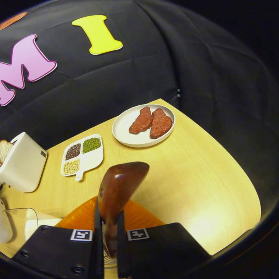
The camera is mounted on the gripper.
Q1. Which is nearest the camera out of point 204,191 and the wooden spoon at 118,190?
A1. wooden spoon at 118,190

Q2. I wonder if point 49,125 is further away from the camera than point 95,139. (Y/N)
A2. Y.

Q3. From this vantage point, how far off is point 169,147? I need it in mm. A rough figure will do. Digits only.
A3. 313

Q4. What distance is point 66,151 from the camera at? I need it in mm. A rough figure will do. Digits only.
A4. 393

Q5. At what distance from the camera does point 170,141 appear? I need it in mm. A rough figure will do. Digits only.
A5. 327

Q6. how far away is point 58,195 from the camera in this shot
I need it in mm. A rough figure will do. Digits only.
A6. 264

